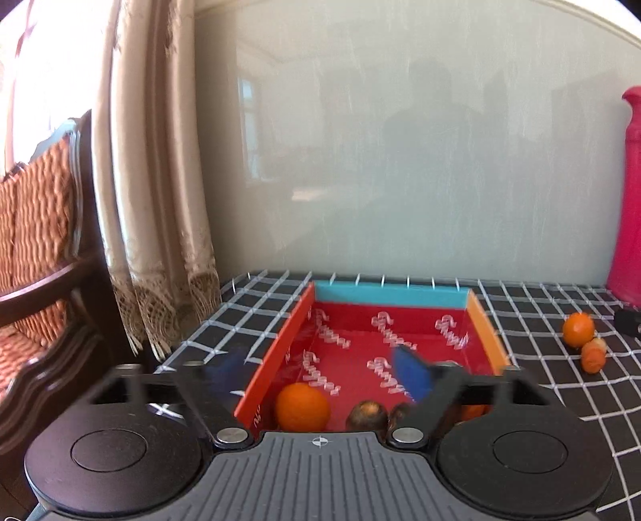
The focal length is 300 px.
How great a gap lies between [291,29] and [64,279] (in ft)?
1.98

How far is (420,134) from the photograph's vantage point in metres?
0.42

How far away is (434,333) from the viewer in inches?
12.01

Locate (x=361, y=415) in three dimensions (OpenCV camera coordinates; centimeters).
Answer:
(2.8, 9.3, 18.4)

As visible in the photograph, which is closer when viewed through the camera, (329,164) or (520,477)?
(520,477)

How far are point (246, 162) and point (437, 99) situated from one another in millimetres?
349

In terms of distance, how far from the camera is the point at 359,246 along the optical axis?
1.681 feet

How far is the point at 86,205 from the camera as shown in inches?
18.31

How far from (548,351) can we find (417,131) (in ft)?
1.21

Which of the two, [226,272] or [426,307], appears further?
[226,272]

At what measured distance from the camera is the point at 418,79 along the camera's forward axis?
384 millimetres

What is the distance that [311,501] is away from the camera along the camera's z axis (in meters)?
0.04

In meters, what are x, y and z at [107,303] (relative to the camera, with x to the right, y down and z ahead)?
(-0.442, 0.055, 0.509)

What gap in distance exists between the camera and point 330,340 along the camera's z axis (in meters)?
0.31

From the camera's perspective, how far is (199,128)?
1.644ft

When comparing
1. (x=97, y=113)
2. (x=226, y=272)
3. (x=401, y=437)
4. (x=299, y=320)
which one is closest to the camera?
(x=401, y=437)

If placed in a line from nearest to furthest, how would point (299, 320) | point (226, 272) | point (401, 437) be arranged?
point (401, 437) < point (299, 320) < point (226, 272)

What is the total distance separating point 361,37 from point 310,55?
3.69 inches

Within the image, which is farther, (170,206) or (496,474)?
(170,206)

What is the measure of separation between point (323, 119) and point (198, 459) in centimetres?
49.8

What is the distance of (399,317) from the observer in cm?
30.8

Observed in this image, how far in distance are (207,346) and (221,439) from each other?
274 millimetres

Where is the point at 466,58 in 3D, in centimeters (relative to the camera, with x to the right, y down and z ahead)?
(23.7, -35.3, 34.5)
